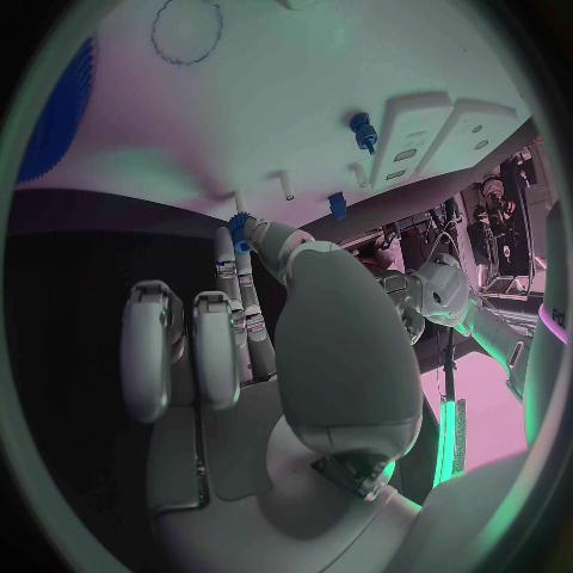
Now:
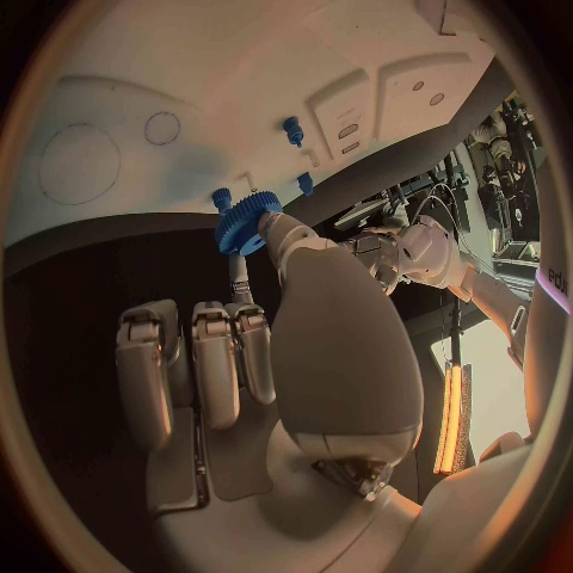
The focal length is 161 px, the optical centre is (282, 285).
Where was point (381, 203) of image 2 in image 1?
[375, 235]
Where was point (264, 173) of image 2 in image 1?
[300, 180]
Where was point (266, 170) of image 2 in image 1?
[304, 176]
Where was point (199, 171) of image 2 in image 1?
[223, 146]
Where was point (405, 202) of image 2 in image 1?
[399, 236]
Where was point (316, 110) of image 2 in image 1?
[398, 117]
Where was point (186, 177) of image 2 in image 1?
[201, 149]
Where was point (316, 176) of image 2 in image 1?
[350, 198]
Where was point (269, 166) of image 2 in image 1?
[309, 172]
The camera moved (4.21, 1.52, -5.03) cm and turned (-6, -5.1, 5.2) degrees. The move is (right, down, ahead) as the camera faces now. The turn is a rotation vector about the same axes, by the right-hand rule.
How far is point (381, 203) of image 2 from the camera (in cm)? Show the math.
Same point in image 1: (375, 235)
Lens distortion: too large to triangulate
Depth ≈ 138.2 cm
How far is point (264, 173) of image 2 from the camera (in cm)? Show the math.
Same point in image 1: (300, 180)
Lens distortion: too large to triangulate
Depth ≈ 17.6 cm
